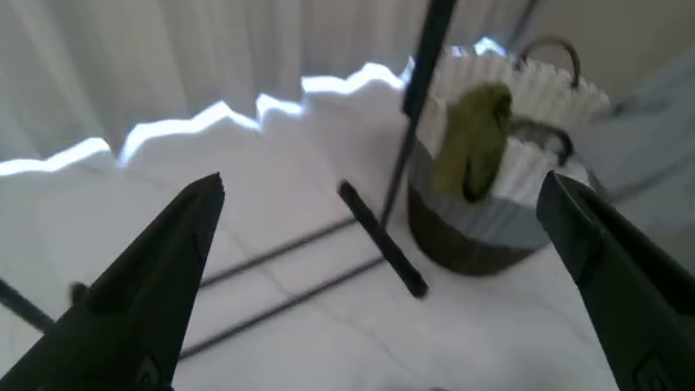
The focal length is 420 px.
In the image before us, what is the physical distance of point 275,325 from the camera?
972 mm

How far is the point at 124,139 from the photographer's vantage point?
121.9cm

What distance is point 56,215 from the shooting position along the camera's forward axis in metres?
1.087

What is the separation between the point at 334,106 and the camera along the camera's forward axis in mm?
1471

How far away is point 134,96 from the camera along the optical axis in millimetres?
1184

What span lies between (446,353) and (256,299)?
1.556 feet

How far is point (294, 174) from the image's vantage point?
126.6cm

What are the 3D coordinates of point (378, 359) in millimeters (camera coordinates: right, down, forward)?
(75, 381, 954)

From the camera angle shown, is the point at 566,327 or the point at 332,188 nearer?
the point at 566,327

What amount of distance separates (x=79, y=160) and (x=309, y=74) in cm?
76.6

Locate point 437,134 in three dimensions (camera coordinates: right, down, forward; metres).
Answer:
(0.180, -0.119, 0.819)

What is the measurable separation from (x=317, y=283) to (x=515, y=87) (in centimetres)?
68.3

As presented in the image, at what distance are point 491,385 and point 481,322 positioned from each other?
14.7cm

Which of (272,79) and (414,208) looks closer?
(414,208)

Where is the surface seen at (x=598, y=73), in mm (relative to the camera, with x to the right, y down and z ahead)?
(845, -409, 1377)

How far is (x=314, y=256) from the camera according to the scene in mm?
1093

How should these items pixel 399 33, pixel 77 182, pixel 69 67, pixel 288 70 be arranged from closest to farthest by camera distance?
pixel 69 67
pixel 77 182
pixel 288 70
pixel 399 33

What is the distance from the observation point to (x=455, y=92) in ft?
3.364

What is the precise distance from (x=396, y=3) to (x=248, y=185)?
2.610 ft

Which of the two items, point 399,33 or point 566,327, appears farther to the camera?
point 399,33

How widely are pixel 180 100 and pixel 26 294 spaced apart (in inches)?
25.41

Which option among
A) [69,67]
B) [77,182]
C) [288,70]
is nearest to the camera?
[69,67]

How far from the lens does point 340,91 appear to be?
4.989 ft
